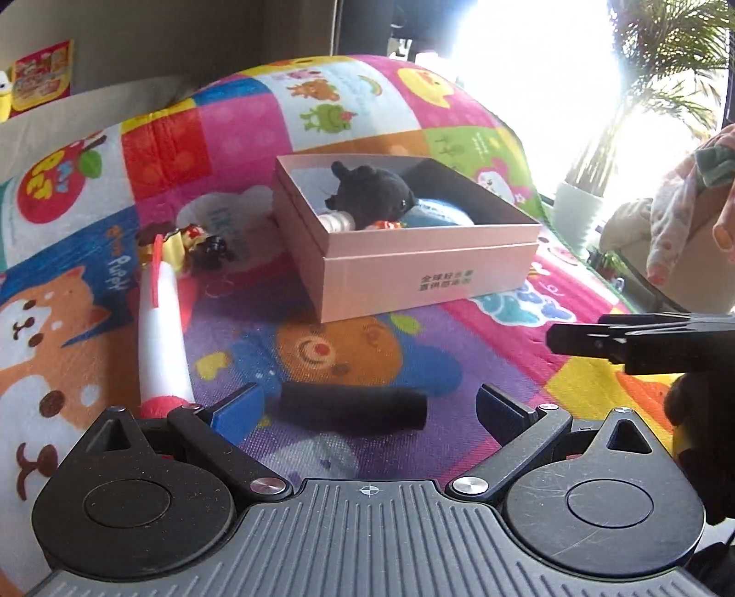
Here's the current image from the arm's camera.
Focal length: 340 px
Distance from the black plush toy seen at (372, 190) to the open pink box seen at (427, 284) in cm? Digits only. 11.1
Find the depth of the black plush toy seen at (372, 190). In cm, please. Digits only. 30.8
Verify: the black cylinder seen at (353, 407) has smaller depth from the camera than the open pink box seen at (427, 284). Write 1 for yes and 0 for no. 1
Which is at a greater distance from the camera, the point at (358, 238) or the white foam rocket seen at (163, 340)? point at (358, 238)
What's the distance from my viewpoint to the point at (624, 208) in cm? Digits only. 85.3
I need the actual distance from the point at (374, 293) to the point at (340, 380), not the on-screen one. In cm, please. Digits only. 7.0
